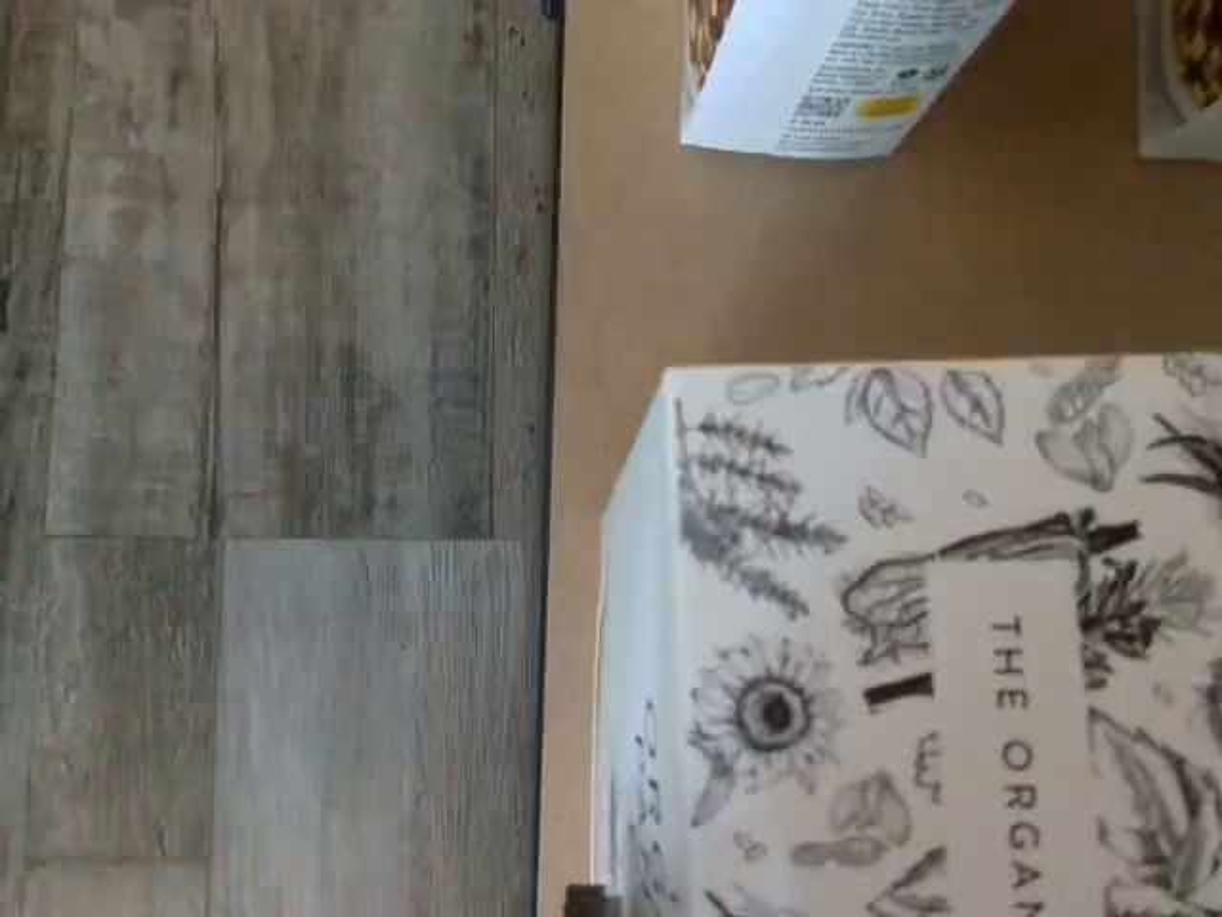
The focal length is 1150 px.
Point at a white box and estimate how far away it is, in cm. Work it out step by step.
Pixel: (787, 77)
Edge pixels: (684, 79), (949, 79)
Span in pixels = 949 - 684 = 265 px
True span ≈ 6.2 cm
Distance from the camera = focal length · true span / span in pixels = 1150 · 6.2 / 265 = 26.9 cm
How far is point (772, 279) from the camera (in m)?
0.306
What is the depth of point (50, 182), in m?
0.368
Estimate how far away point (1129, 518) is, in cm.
11.5
